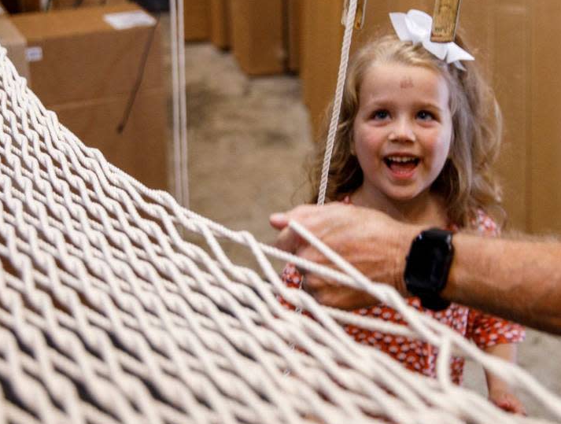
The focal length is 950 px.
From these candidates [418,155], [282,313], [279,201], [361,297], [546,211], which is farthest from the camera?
[279,201]

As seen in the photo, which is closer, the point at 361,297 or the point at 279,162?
the point at 361,297

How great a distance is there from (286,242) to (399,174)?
0.41m

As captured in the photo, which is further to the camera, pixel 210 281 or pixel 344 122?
pixel 344 122

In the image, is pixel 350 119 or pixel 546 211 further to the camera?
pixel 546 211

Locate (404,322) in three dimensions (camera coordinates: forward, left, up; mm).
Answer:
(1180, -154, -137)

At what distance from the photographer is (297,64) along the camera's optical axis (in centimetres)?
389

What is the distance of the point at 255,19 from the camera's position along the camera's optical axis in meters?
3.76

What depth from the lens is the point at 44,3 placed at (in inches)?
108

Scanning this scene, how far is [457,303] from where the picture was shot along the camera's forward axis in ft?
2.49

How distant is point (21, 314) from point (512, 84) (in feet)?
5.55

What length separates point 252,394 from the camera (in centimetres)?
52

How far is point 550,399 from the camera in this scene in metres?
0.45

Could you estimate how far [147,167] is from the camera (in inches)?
98.5

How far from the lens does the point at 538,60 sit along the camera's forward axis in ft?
6.66

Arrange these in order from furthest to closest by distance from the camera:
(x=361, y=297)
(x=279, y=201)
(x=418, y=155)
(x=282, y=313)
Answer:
(x=279, y=201) → (x=418, y=155) → (x=361, y=297) → (x=282, y=313)

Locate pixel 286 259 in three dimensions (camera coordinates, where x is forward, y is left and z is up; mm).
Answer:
(688, -5, -35)

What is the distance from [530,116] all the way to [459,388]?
1683mm

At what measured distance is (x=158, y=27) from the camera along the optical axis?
2.33m

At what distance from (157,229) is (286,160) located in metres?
2.46

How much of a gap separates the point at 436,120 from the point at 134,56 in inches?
49.9

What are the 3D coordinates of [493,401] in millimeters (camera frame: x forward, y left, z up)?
(1179, -266, -237)

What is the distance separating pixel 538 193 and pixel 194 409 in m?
1.80
